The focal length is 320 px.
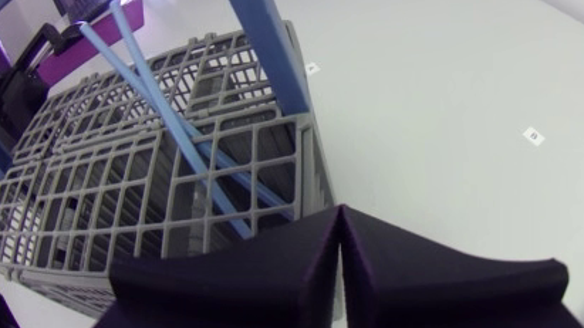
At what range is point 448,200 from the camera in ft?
0.70

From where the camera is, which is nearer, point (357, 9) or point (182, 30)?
point (357, 9)

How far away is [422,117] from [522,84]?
0.390 ft

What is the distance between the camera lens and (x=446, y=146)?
0.24 m

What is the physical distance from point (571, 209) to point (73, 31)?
0.95m

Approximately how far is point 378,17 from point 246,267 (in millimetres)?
396

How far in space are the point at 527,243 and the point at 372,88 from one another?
7.81 inches

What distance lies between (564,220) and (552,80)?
0.17 meters

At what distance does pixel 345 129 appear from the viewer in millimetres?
276

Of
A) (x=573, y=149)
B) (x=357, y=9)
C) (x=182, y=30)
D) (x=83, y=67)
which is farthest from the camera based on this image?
(x=83, y=67)

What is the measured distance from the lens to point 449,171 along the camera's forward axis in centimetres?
22.6

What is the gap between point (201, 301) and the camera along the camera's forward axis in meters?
0.04

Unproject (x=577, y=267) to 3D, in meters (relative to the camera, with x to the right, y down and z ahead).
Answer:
(0.190, 0.081, 0.150)

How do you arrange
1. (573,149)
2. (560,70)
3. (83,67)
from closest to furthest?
(573,149)
(560,70)
(83,67)

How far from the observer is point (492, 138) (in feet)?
0.76

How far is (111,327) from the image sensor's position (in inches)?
1.57

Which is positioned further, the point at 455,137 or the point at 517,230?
the point at 455,137

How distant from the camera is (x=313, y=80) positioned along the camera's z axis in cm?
32.5

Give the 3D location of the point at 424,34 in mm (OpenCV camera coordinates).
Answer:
(151, -150, 331)

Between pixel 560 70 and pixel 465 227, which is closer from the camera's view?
pixel 465 227

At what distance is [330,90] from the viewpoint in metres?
0.31

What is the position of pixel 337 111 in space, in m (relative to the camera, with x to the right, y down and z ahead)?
(0.041, -0.048, 0.290)

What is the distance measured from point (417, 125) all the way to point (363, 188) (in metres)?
0.08
